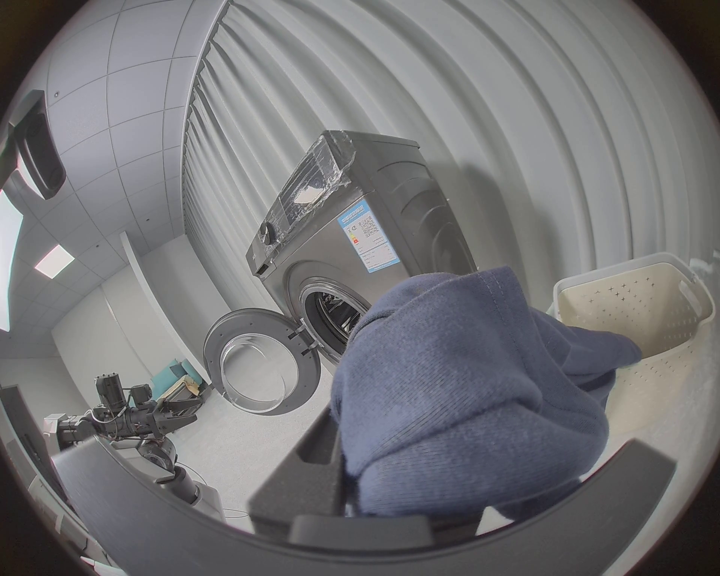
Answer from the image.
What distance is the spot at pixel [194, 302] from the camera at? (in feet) Roughly 10.4ft
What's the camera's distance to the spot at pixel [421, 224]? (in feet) Roughly 1.2ft
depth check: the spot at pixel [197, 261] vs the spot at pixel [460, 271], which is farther The spot at pixel [197, 261]
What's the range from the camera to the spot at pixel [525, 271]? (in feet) Roughly 2.0ft
